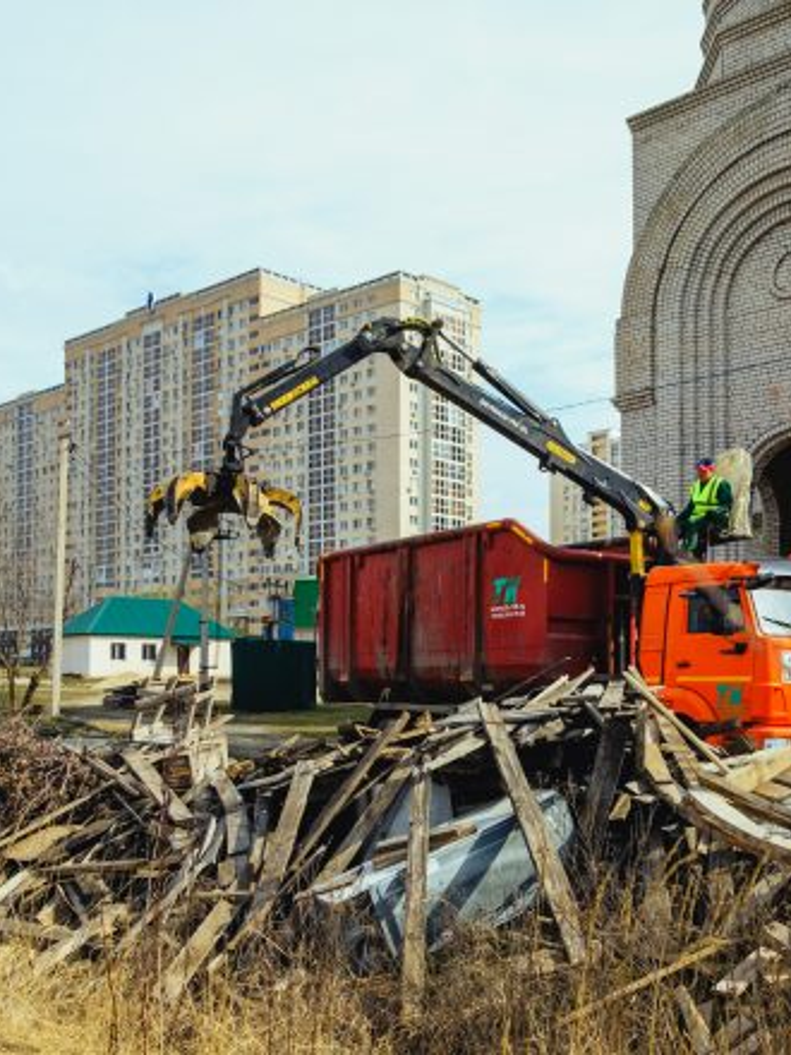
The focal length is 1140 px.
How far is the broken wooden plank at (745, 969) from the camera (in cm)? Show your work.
Edges: (720, 996), (773, 949)
Physical size ≈ 32.5 cm
Apparent size = √((773 − 720)² + (996 − 949)²) = 71 px
Distance from the camera = focal length × physical size / apparent size = 1140 × 32.5 / 71 = 521.8 cm
